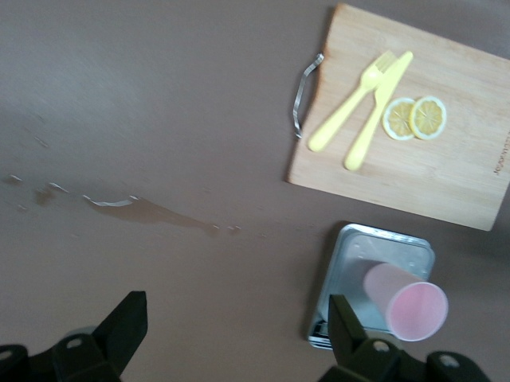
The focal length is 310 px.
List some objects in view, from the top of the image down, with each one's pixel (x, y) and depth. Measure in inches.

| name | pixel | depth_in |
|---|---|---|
| yellow plastic fork | [373, 75] | 16.2 |
| lemon slice | [395, 117] | 16.7 |
| lemon slice | [427, 118] | 16.8 |
| yellow plastic knife | [357, 153] | 16.7 |
| wooden cutting board | [461, 176] | 17.8 |
| pink plastic cup | [413, 309] | 14.8 |

